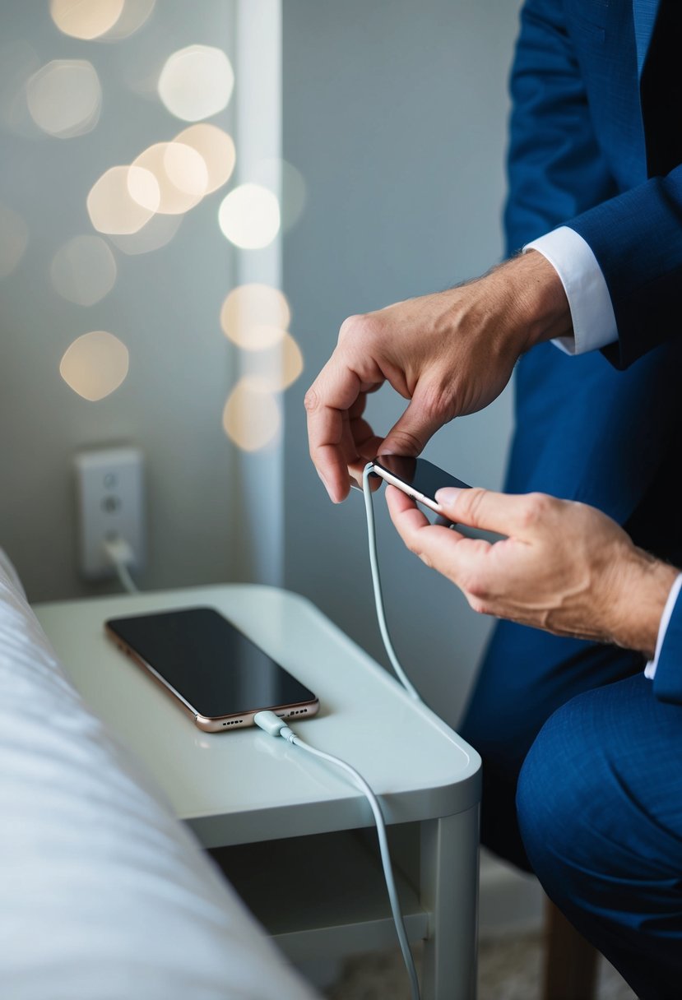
The estimated width of the smartphone on table at 210,667 is 66 millimeters.
The physical length of the white dress shirt cuff at 579,290 comes to roughly 83 millimeters.
A straight line from the smartphone in hand at 416,478 to the white dress shirt cuff at 579,290 would be 182 millimeters long.
The camera depth at the smartphone on table at 210,667 is 1108 millimeters.
